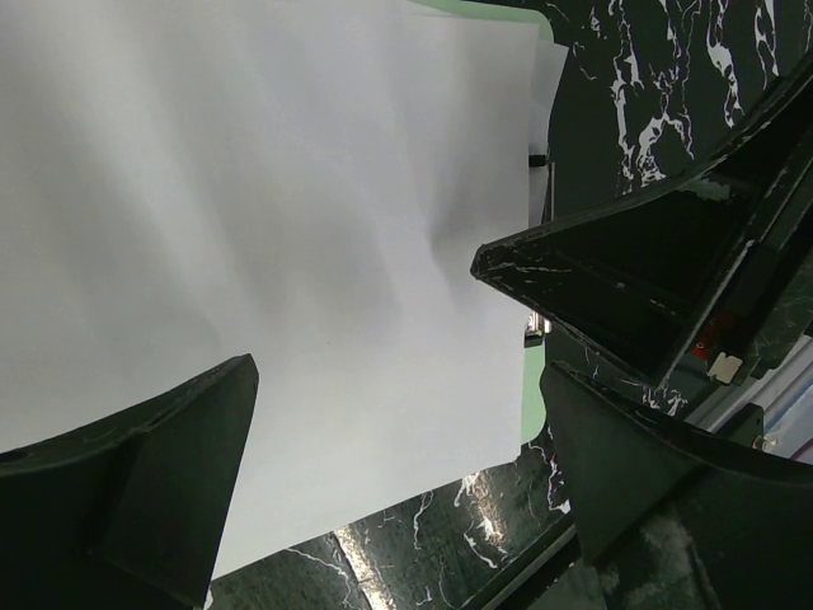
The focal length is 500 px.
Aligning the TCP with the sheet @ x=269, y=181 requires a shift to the left.
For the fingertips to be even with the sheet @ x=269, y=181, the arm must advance 2.7 inches.
